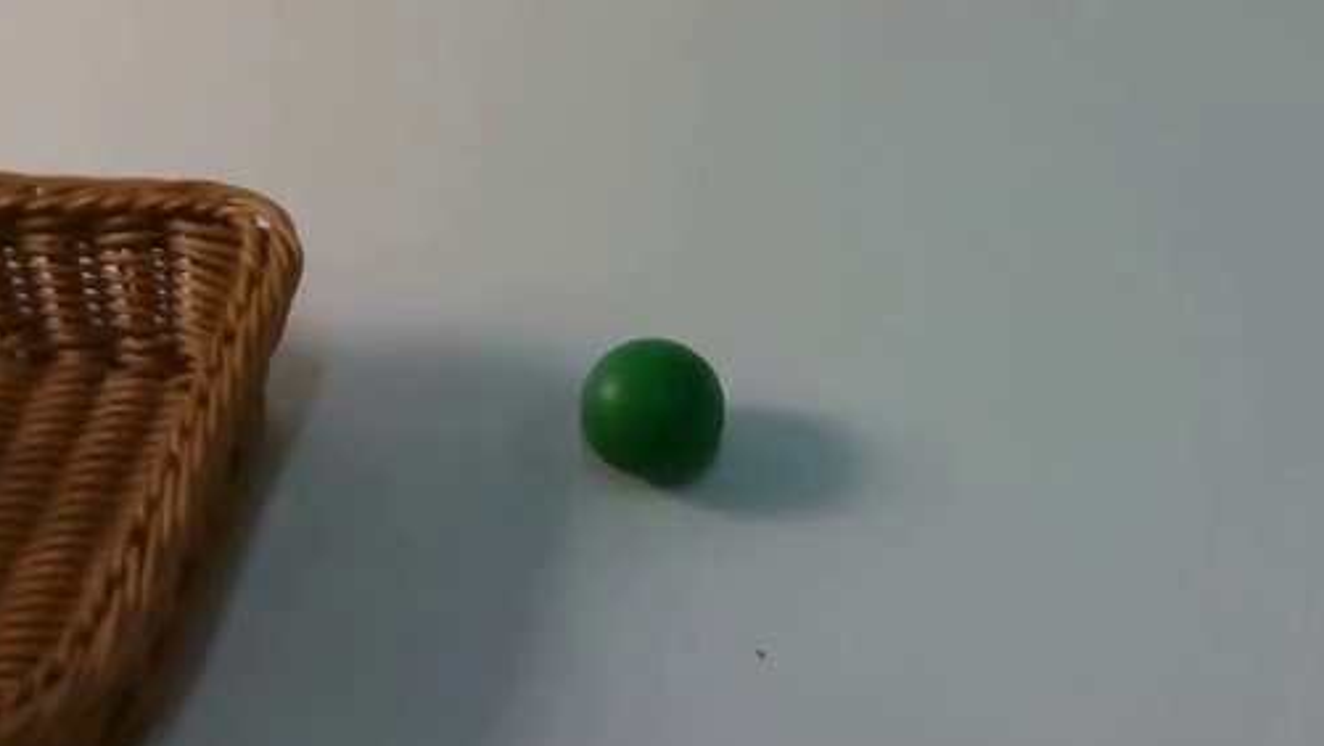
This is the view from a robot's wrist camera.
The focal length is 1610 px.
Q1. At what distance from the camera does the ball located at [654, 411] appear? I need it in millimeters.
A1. 476 mm

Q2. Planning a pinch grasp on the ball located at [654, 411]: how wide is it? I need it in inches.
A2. 1.7 in

